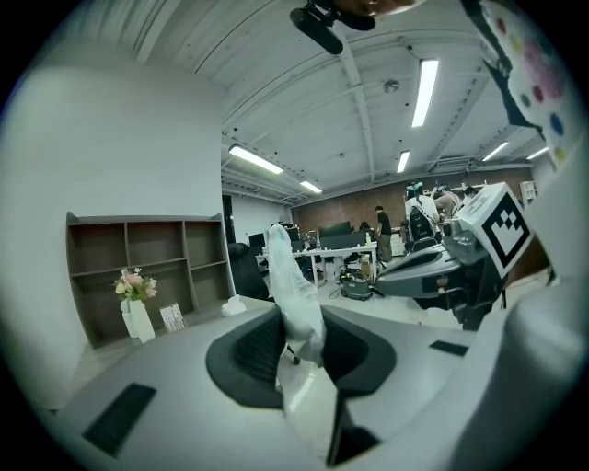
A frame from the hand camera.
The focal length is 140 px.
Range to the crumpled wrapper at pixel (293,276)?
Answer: Around 0.102 metres.
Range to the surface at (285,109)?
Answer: Around 1.584 metres.
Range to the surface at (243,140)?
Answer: Around 2.115 metres.
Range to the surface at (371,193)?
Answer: Around 4.577 metres.
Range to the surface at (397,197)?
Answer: Around 4.156 metres.
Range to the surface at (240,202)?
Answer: Around 4.431 metres.
